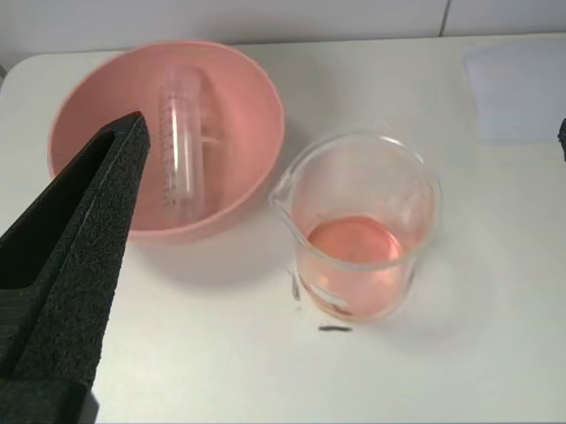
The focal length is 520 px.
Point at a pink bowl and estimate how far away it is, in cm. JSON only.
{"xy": [109, 92], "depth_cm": 37.1}
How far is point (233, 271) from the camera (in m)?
0.364
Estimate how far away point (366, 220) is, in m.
0.375
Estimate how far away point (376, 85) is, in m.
0.445
